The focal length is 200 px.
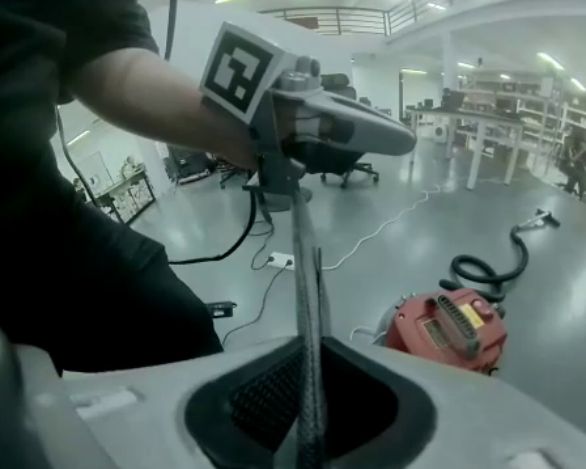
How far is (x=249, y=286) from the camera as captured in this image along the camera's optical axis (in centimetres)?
108.3

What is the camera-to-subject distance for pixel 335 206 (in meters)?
1.673

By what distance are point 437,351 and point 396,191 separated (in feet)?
5.789

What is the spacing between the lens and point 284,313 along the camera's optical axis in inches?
34.86

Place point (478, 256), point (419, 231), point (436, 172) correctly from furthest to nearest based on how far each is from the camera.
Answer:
point (436, 172)
point (419, 231)
point (478, 256)

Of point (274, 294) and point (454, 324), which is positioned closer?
point (454, 324)

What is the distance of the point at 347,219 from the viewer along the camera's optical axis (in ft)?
4.802

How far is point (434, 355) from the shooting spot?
0.254m

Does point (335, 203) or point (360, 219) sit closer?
point (360, 219)

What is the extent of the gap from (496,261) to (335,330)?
1.071 meters

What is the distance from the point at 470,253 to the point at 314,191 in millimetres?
1490

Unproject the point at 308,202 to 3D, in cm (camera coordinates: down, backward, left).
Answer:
(-30.0, -181.3, -13.8)

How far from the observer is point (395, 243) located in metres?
1.139

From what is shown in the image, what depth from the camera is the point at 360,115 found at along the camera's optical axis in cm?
13.1

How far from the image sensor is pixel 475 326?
0.883 feet

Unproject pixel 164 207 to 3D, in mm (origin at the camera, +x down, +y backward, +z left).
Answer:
(-386, -2638, 1879)

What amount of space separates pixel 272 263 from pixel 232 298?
12.07 inches

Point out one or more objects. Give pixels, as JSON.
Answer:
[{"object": "dust bag", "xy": [306, 294]}]
